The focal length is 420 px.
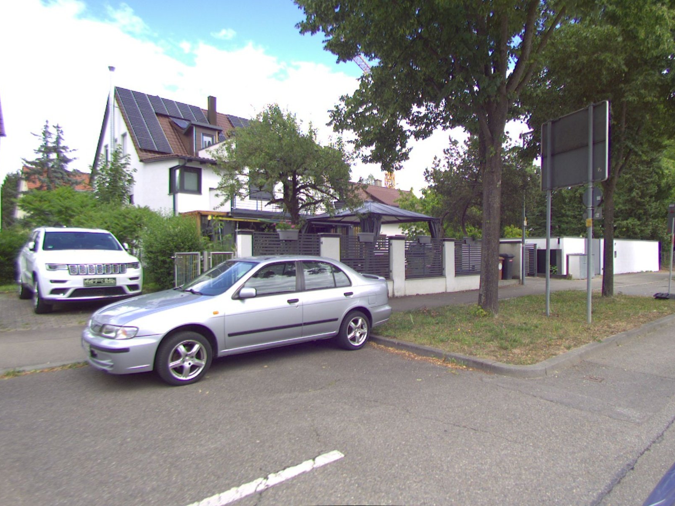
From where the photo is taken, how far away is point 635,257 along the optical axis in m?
27.9

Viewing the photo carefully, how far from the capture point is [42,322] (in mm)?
7655

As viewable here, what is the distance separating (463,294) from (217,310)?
938cm

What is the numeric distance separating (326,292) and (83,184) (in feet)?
47.5

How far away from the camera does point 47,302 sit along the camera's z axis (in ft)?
28.0

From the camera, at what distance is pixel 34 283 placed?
906 cm

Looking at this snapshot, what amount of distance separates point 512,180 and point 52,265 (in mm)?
14440

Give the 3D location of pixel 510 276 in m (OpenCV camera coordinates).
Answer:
(7.02, 0.93, 16.61)

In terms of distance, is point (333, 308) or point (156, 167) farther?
point (156, 167)

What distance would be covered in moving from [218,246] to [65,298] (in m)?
3.11

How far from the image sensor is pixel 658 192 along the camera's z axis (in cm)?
3564

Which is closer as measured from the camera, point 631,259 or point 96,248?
point 96,248

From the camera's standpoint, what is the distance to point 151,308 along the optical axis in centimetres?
467

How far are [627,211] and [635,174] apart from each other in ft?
8.87

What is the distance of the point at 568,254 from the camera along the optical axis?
2118 cm

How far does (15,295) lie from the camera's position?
11.5 meters

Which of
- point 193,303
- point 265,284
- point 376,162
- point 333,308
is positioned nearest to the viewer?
point 193,303

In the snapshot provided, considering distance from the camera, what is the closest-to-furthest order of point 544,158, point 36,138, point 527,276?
point 544,158
point 527,276
point 36,138

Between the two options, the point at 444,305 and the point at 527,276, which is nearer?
the point at 444,305

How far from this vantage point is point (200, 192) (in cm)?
2004

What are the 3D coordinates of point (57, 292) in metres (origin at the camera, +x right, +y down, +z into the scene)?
(-5.38, 0.72, 8.36)

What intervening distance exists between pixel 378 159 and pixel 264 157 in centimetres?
319

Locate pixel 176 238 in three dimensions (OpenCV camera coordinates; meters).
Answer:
(-3.98, -0.35, 10.61)
